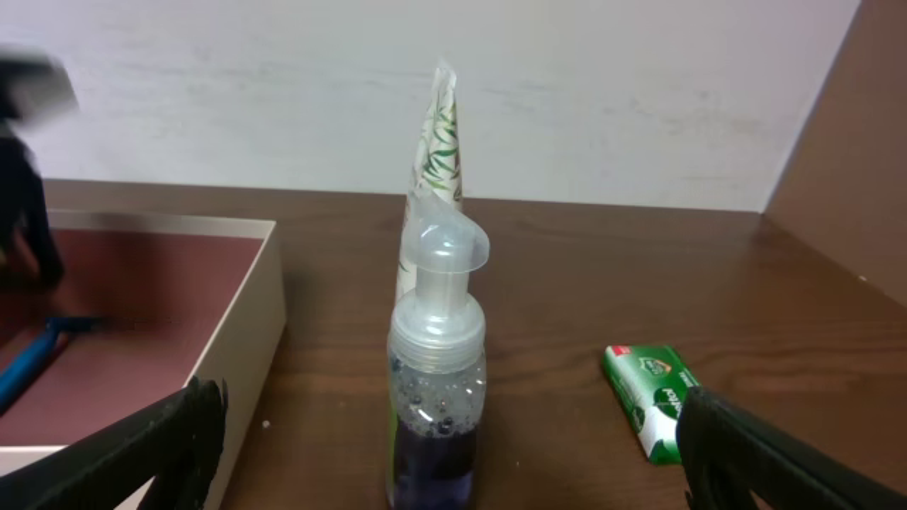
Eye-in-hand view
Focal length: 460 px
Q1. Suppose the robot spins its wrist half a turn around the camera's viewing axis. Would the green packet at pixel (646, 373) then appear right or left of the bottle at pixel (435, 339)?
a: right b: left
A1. b: left

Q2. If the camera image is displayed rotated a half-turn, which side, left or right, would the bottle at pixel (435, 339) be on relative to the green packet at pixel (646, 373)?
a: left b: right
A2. b: right

